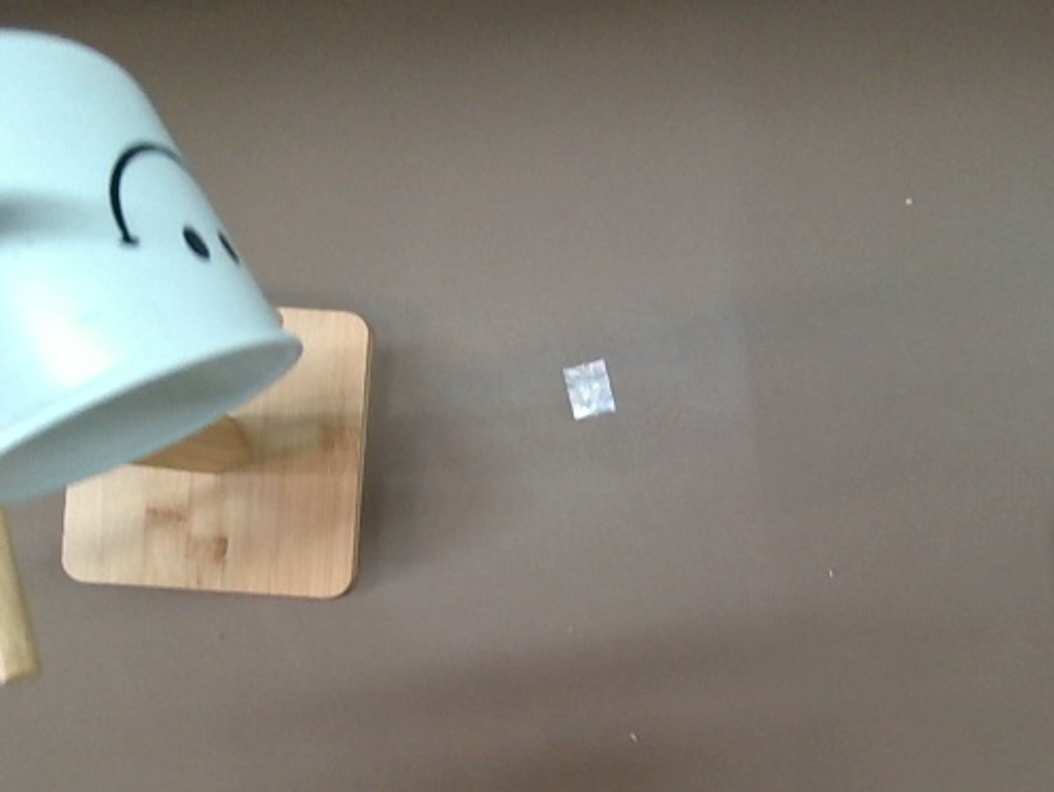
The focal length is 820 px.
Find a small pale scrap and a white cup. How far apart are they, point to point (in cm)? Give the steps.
Small pale scrap: at (589, 380), depth ≈ 46.9 cm
White cup: at (70, 278), depth ≈ 18.2 cm
Difference across the image ≈ 12.4 cm
Depth difference = 46.9 - 18.2 = 28.7 cm
Distance = √(difference across the image² + depth difference²) = √(12.4² + 28.7²) = 31.3 cm
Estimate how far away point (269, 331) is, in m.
0.216
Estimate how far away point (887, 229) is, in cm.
47.4
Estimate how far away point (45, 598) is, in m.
0.461
